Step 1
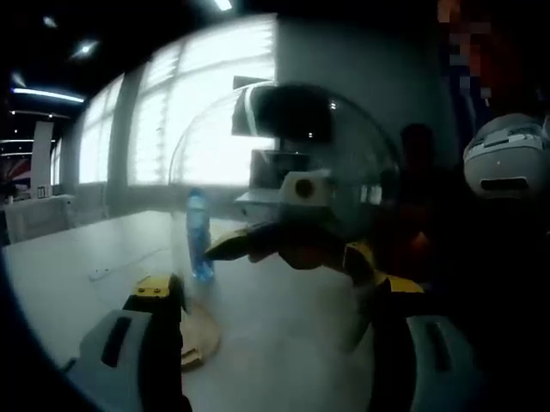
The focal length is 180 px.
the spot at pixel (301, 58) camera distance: 115.6 centimeters.
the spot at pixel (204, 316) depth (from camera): 22.8 centimeters.
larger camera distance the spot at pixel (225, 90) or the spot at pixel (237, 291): The spot at pixel (225, 90).
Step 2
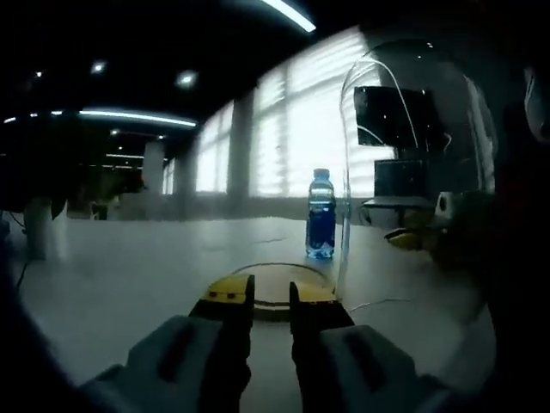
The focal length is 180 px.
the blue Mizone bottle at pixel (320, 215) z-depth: 40.6 centimeters.
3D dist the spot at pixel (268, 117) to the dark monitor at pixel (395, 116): 178.2 centimeters.
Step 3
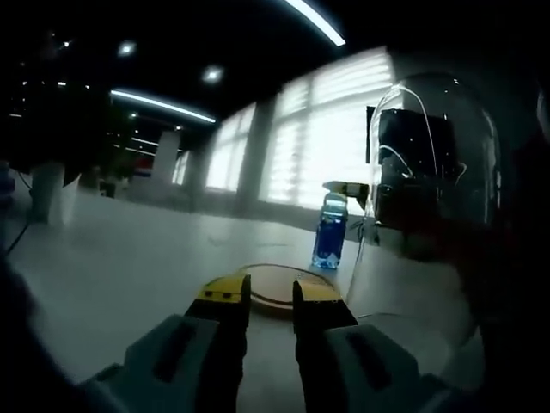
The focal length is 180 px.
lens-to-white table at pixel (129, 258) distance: 21.6 centimeters.
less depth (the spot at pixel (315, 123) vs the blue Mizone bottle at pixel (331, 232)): The blue Mizone bottle at pixel (331, 232).
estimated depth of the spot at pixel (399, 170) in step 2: 88.5 centimeters.
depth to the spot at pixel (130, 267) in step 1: 34.4 centimeters.
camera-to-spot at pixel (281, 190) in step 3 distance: 215.5 centimeters.
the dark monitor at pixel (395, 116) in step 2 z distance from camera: 82.6 centimeters.
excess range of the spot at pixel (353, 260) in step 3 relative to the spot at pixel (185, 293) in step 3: 33.8 centimeters.
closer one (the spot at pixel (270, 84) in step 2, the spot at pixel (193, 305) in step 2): The spot at pixel (193, 305) in step 2.
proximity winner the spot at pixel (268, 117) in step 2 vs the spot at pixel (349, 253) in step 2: The spot at pixel (349, 253) in step 2.
